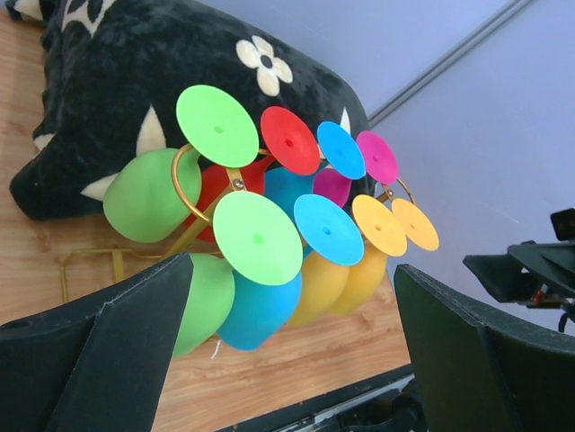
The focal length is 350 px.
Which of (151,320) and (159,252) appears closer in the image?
(151,320)

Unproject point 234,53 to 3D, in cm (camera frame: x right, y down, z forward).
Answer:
(-8.6, -24.6, 51.8)

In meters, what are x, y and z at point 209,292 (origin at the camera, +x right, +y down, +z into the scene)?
(-0.068, 0.060, 0.285)

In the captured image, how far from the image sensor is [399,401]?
2.017 feet

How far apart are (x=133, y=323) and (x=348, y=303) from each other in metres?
0.399

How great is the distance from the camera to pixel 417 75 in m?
0.995

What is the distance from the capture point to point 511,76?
83.8 centimetres

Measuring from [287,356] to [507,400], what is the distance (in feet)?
1.975

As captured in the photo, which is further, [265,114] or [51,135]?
[51,135]

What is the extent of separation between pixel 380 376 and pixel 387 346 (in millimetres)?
79

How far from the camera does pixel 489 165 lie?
0.865 metres

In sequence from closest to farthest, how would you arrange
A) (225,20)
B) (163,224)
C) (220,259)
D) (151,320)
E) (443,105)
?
1. (151,320)
2. (220,259)
3. (163,224)
4. (225,20)
5. (443,105)

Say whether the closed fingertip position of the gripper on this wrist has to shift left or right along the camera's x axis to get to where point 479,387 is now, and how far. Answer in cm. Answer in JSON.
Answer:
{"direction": "right", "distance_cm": 4.3}

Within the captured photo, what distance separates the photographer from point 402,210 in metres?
0.421

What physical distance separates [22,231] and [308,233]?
40.5 centimetres

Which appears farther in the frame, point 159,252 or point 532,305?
point 159,252

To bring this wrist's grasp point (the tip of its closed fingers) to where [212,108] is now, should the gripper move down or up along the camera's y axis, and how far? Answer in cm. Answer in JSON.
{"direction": "up", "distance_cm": 10.8}

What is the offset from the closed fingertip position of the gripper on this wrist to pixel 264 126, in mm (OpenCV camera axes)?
(-25, -103, 171)

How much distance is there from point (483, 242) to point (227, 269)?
77.4 cm

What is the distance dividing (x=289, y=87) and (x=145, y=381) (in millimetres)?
539

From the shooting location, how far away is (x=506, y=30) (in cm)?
85.2

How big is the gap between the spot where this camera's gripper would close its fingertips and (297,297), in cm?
20.9

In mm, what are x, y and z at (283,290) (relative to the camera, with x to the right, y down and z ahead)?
(-9, 67, 334)

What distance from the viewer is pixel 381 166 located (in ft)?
1.465

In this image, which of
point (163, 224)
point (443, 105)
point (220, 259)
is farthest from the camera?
point (443, 105)

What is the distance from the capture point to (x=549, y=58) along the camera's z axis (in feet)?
2.565

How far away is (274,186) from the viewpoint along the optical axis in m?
0.437
